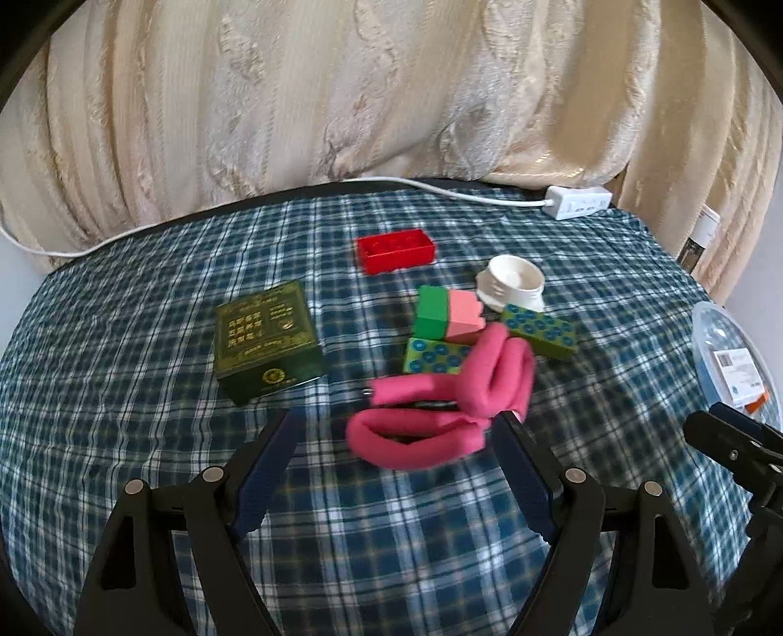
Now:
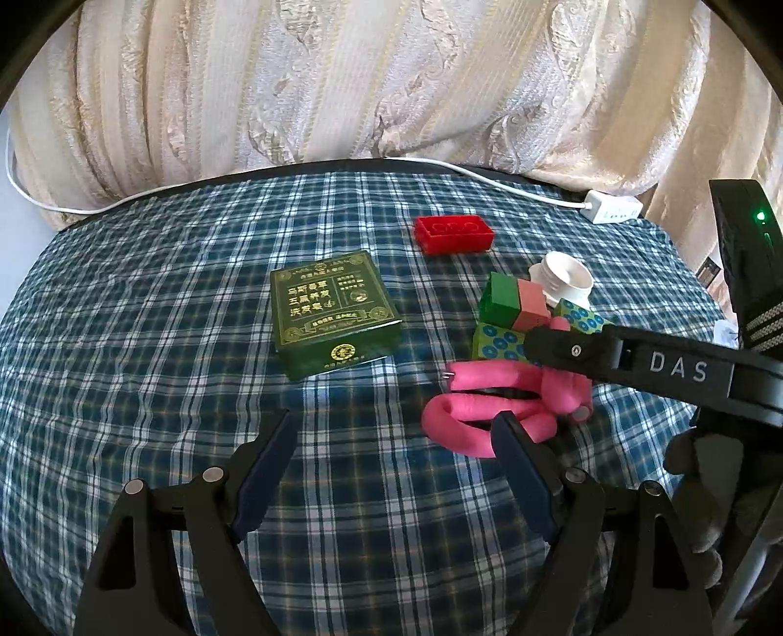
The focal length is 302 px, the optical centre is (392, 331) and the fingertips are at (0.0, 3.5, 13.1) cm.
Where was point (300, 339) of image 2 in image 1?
[234, 367]
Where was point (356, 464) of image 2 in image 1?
[288, 477]
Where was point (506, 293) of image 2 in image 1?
[435, 306]
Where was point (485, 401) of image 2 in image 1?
[407, 415]
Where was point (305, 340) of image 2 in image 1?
[237, 368]
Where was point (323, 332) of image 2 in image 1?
[252, 359]
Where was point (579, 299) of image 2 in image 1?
[528, 301]
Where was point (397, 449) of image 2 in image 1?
[325, 463]
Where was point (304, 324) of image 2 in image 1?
[237, 353]
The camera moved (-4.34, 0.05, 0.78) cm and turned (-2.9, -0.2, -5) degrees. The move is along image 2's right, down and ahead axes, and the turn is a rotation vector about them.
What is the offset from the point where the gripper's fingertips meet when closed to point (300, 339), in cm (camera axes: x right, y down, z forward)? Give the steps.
Same point in image 1: (234, 367)
Lens distortion: too large to triangulate
Depth by eye ≈ 14.5 cm
Right of the camera ≈ -4.6 cm
Down from the camera ≈ 0.4 cm
Offset = (right, down, depth) - fingertips = (-4.6, 0.4, 14.5) - (0.0, 3.5, 13.1) = (-4.6, -3.1, 1.4) cm
Would closing now pinch that exact spot? no
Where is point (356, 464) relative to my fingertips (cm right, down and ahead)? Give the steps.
Same point in image 1: (288, 477)
Lens distortion: too large to triangulate
Depth by eye ≈ 13.6 cm
Right of the camera ≈ -1.8 cm
Down from the camera ≈ 6.4 cm
Offset = (right, down, depth) - fingertips = (-1.8, 6.4, 13.6) - (0.0, 3.5, 13.1) = (-1.8, 2.9, 0.5) cm
Would closing now pinch that exact spot? no
